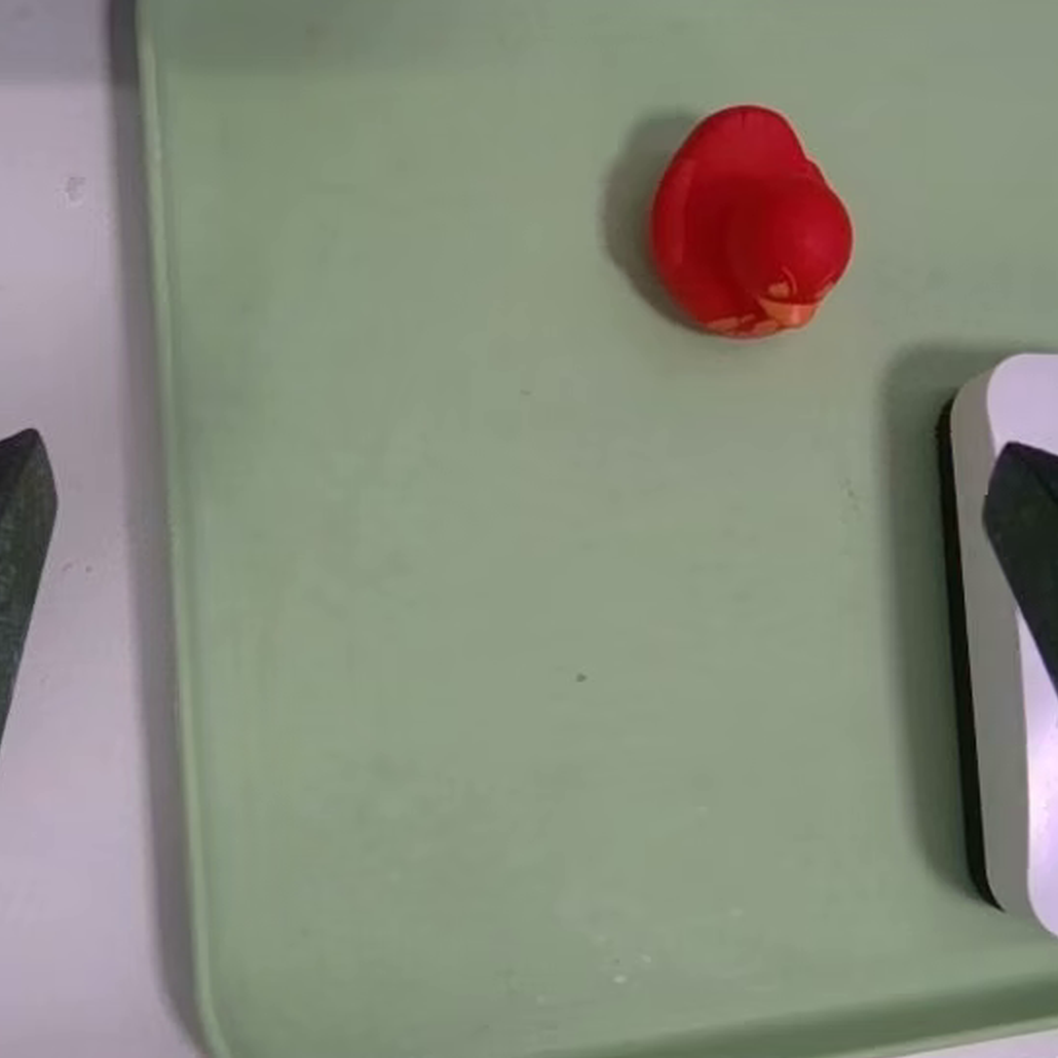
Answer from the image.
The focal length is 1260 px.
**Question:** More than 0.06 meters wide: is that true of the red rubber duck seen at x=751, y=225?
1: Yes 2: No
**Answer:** 2

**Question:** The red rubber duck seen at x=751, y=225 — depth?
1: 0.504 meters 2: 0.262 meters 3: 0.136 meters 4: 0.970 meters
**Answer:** 2

